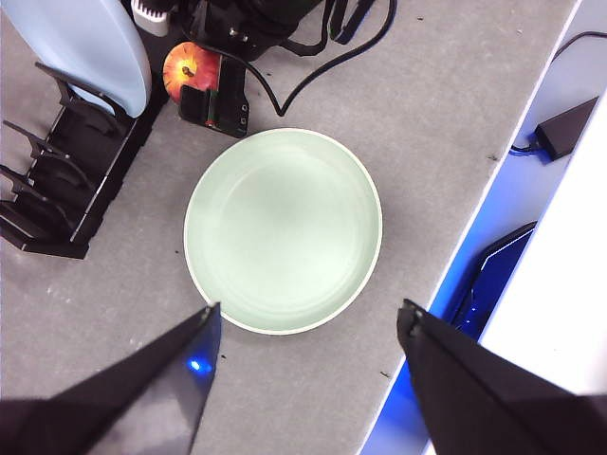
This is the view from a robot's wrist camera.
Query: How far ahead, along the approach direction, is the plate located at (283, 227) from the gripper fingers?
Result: 0.291 m
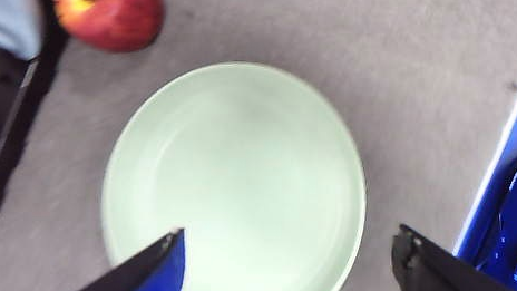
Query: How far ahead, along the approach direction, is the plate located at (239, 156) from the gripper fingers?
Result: 0.238 m
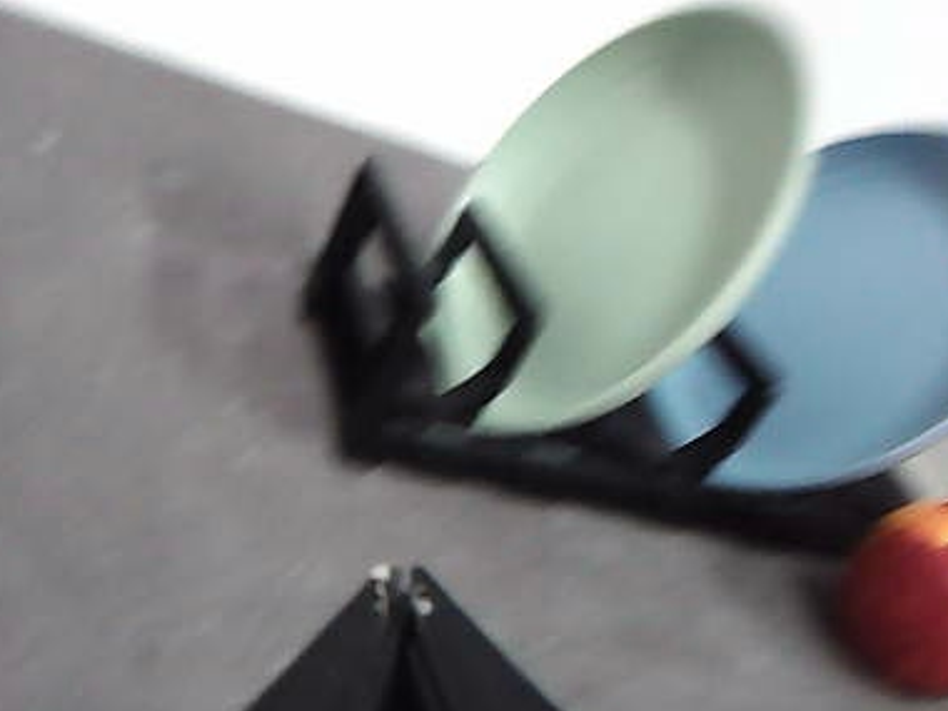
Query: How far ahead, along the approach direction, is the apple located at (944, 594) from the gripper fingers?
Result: 0.257 m
